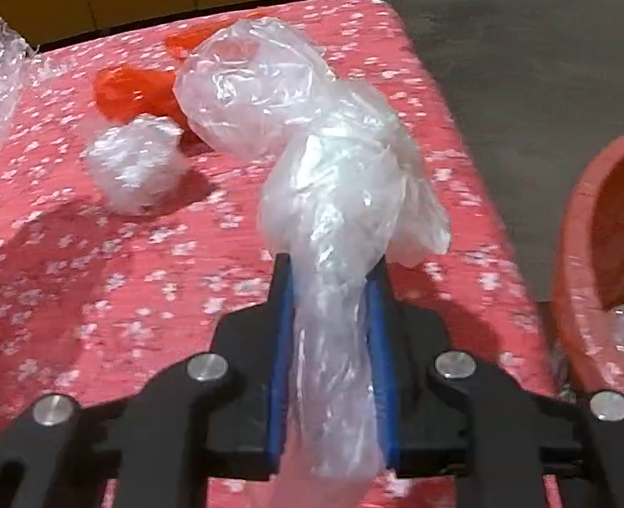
* **pixel <16, 126> range from camera:** 0.386 metres
* **pixel <584, 254> range from camera:** 0.228 metres
* **pixel <317, 467> range from camera:** 0.094 metres
* **pixel <524, 162> range from camera:** 0.997 metres
* **pixel <520, 376> range from camera:** 0.199 metres
* **pixel <548, 116> range from camera:** 1.075 metres
* **pixel <344, 159> depth (from camera):** 0.125 metres
